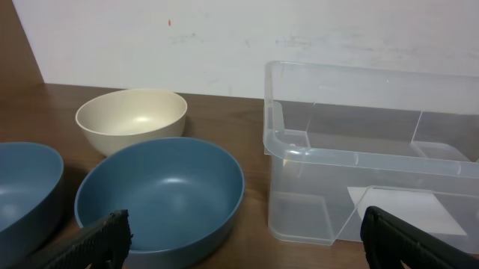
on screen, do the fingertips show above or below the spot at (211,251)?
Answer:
above
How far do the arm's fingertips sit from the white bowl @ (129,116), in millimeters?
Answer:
roughly 423 millimeters
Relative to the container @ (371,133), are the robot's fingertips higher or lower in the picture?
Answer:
lower
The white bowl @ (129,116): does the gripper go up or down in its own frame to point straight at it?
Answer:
down
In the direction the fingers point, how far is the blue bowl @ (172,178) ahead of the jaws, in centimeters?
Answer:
roughly 20.5 centimeters
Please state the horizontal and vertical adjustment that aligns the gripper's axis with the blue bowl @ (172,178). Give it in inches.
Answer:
left by 3.7 inches, down by 5.1 inches
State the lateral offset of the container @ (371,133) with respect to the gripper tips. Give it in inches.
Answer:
right by 9.4 inches
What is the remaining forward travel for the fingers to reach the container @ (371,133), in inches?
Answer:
roughly 12.9 inches
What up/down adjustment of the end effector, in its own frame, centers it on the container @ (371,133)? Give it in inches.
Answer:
down by 4.7 inches
